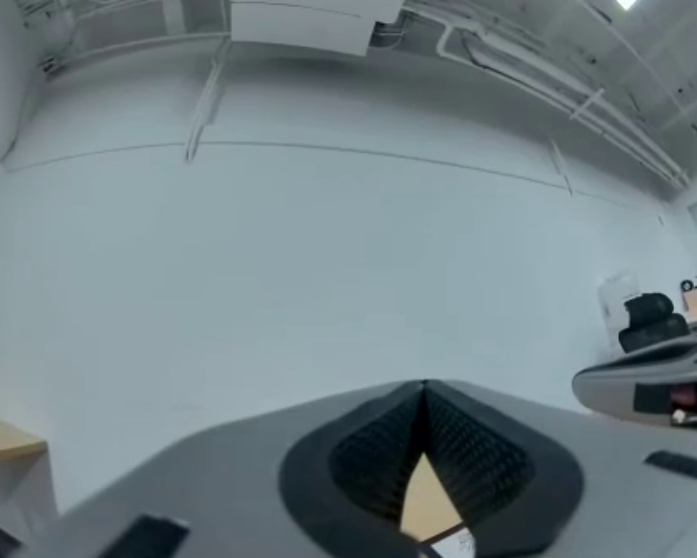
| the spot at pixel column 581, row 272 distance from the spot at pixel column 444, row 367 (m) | 1.10 |
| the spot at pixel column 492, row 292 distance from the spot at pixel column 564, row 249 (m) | 0.69 |
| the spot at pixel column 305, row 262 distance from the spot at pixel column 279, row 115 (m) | 0.82 |
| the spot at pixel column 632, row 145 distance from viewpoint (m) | 1.23 |
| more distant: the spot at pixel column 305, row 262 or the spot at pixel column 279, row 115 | spot at pixel column 279, row 115 |
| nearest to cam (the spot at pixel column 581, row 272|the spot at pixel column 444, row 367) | spot at pixel column 444, row 367 |
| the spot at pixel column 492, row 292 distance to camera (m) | 0.98 |
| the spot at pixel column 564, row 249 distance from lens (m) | 1.12 |
